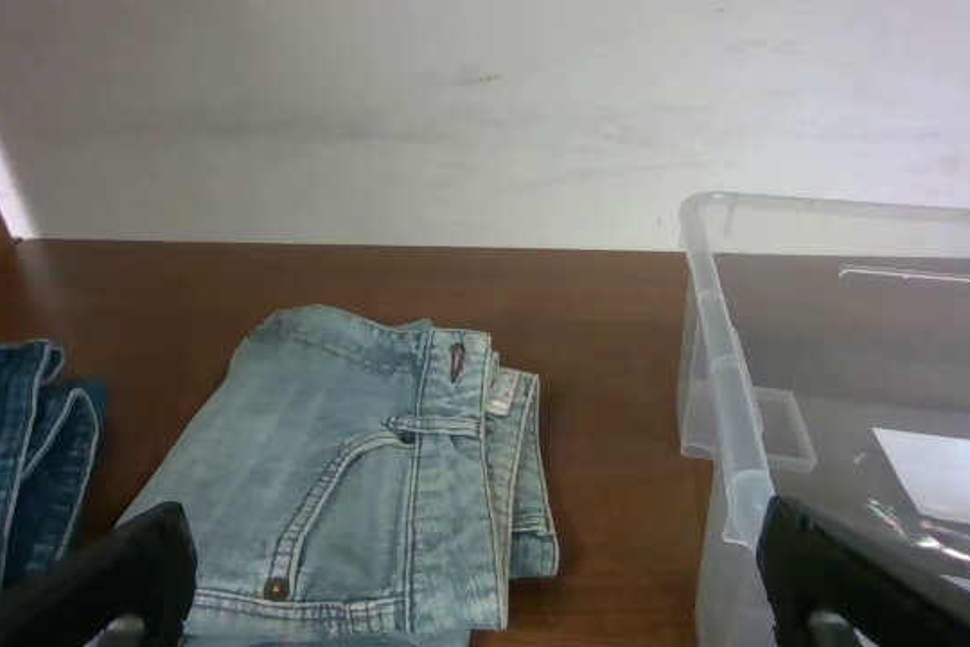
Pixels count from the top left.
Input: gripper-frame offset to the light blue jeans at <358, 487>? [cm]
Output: left: 6.0 cm, down: 12.7 cm, forward: 15.2 cm
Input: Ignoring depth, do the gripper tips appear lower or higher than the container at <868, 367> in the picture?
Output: lower
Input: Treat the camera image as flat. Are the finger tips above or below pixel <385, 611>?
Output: above
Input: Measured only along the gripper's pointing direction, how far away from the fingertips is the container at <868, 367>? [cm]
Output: roughly 26.4 cm
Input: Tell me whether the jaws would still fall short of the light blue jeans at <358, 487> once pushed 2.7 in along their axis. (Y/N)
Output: Y
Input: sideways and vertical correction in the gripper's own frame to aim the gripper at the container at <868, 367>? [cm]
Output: right: 25.8 cm, down: 12.3 cm
